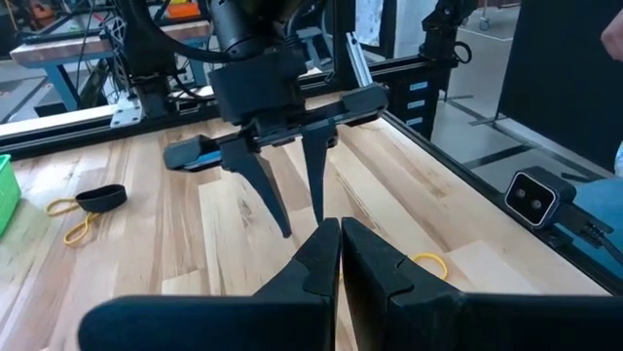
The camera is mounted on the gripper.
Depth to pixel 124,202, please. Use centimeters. 40.4 centimetres.
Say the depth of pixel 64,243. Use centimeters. 35.3 centimetres.
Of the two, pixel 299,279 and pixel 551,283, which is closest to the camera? Pixel 299,279.
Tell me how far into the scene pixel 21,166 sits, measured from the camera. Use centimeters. 49.5 centimetres.
